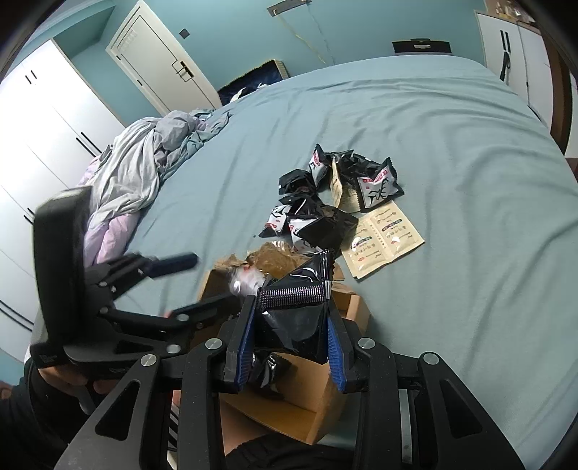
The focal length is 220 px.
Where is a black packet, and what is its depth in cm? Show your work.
Position in the image: (292, 307)
Edge pixels: (256, 302), (329, 307)
Span in pixels = sqrt((329 - 256)^2 + (307 - 302)^2) = 73 px
Real span: about 3.8 cm
Depth = focal length * real span / span in pixels = 220 * 3.8 / 73 = 11.5 cm
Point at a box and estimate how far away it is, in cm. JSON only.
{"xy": [311, 407], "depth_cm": 19.5}
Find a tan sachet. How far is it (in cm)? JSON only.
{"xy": [384, 235], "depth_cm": 25.3}
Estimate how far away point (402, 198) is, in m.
0.27
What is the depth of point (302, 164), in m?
0.39
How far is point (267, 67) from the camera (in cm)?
136.0
